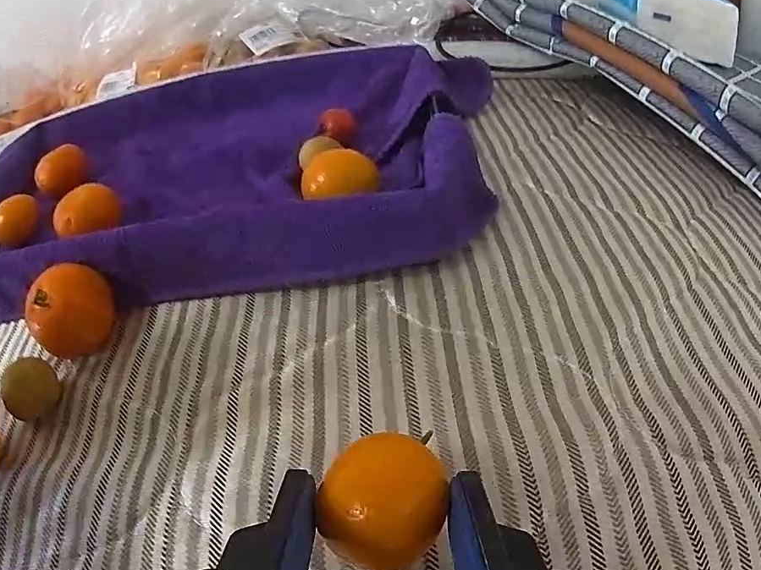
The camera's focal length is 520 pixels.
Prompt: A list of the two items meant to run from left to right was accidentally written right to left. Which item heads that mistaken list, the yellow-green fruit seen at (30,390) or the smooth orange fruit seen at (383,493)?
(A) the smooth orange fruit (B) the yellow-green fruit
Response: A

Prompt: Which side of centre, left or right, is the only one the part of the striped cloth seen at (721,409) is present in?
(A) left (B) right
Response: B

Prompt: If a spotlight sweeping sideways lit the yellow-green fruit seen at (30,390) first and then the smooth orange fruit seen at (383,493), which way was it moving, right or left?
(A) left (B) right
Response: B

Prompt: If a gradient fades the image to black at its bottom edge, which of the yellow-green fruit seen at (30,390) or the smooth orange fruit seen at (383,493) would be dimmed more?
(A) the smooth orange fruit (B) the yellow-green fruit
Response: A

